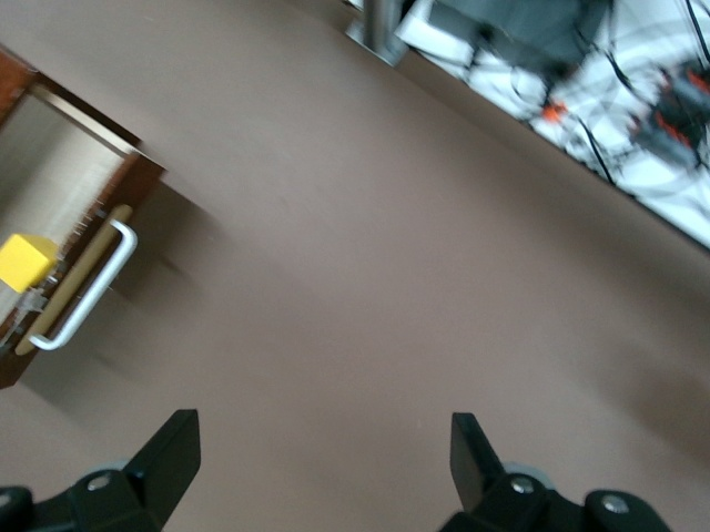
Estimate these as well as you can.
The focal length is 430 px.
[request] Estimate the camera's range to the handle. I need it in centimeters. Roughly is fine. Just the number.
[reply] 48
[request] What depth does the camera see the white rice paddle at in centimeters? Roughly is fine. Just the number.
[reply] no white rice paddle in view
[request] Between the spot at pixel [214, 402] and the spot at pixel [202, 501], how far is it in centimeters? Roughly is fine. Just the number.
[reply] 14
